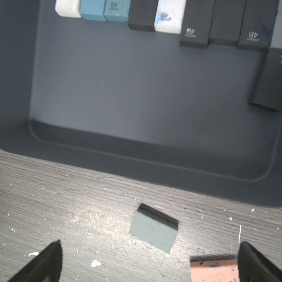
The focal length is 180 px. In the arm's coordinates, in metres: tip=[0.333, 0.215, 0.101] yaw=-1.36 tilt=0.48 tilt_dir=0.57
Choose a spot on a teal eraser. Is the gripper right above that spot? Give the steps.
Teal eraser: pixel (153, 232)
Going straight down, the gripper lands at: (171, 199)
Error right in the image ~ -0.017 m
Error up in the image ~ -0.029 m
Image right, in the arm's axes = (cos(yaw), sin(yaw)) = (cos(-1.36), sin(-1.36)) = (0.209, -0.978)
Image up, in the arm's axes = (-sin(yaw), cos(yaw)) = (0.978, 0.209)
Move = error right * image right + error up * image up = -0.017 * (0.209, -0.978) + (-0.029) * (0.978, 0.209) = (-0.032, 0.011) m
New position = tip + move = (0.333, 0.215) + (-0.032, 0.011) = (0.301, 0.226) m
Length of the move = sqrt((-0.032)**2 + 0.011**2) = 0.034 m
Lined up (within 0.02 m)? 0.034 >= 0.02, so no
